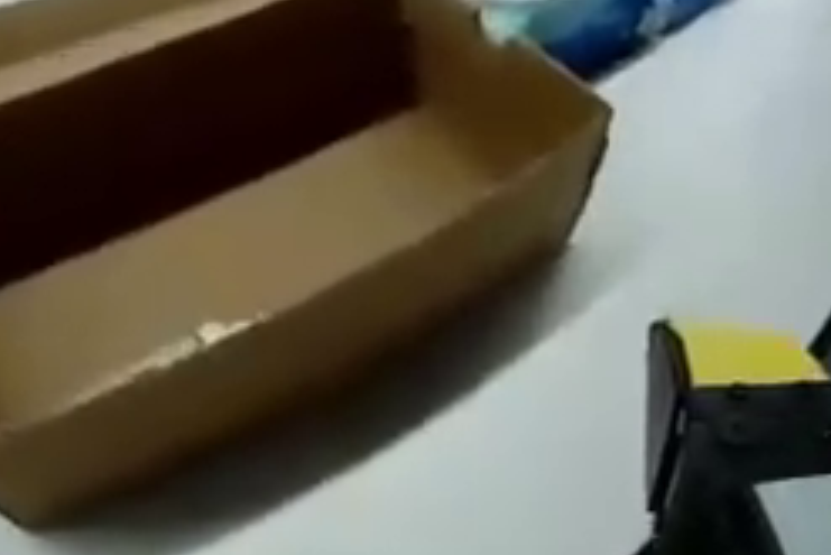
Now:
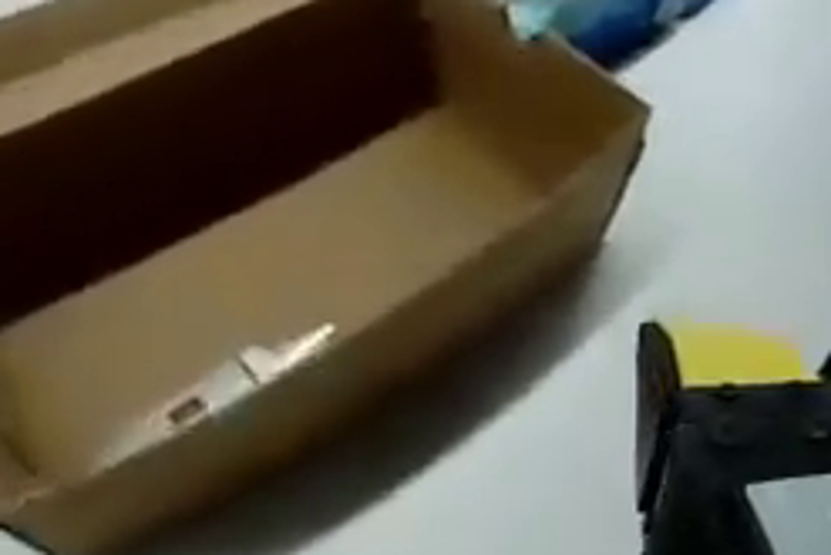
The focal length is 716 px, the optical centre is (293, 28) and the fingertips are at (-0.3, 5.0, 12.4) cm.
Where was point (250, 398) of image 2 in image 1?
[195, 365]
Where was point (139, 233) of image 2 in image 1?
[121, 212]
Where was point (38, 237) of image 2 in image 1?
[18, 210]
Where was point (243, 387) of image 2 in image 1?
[187, 353]
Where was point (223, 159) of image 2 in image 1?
[201, 145]
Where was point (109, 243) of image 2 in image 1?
[90, 221]
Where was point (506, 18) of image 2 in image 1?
[479, 22]
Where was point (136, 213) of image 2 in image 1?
[114, 193]
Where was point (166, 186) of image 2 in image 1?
[144, 168]
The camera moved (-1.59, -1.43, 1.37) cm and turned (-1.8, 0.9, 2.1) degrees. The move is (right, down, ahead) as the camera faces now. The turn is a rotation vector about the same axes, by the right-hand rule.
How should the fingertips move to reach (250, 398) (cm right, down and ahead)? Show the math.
In image 1: (195, 365)
Lens distortion: too large to triangulate
Depth by eye ≈ 19.6 cm
Right of the camera ≈ -1.3 cm
Down from the camera ≈ 11.2 cm
From the fingertips = (right, down, depth) - fingertips = (-1.3, 11.2, 19.6) - (-0.3, 5.0, 12.4) = (-1.0, 6.2, 7.2) cm
Is that point where the fingertips would close? no
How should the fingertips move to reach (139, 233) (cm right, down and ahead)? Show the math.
In image 1: (121, 212)
Lens distortion: small
Without the rotation = (121, 212) rotated by (1.8, -0.9, -2.1) degrees = (117, 195)
Parallax in y = 195 - 233 = -38 px
Pixels from centre = 195 - 28 = 167 px
Depth = (focal length × move down - pixels from centre × move ahead) / parallax = (716 × (-1.43) - 167 × 1.37) / (-38) = (-1023.88 - 228.79) / (-38) = -1252.67 / (-38) = 33.0 cm
Right of the camera ≈ -7.4 cm
Down from the camera ≈ 9.9 cm
From the fingertips = (right, down, depth) - fingertips = (-7.4, 9.9, 33.0) - (-0.3, 5.0, 12.4) = (-7.1, 4.9, 20.6) cm
Is that point where the fingertips would close? no
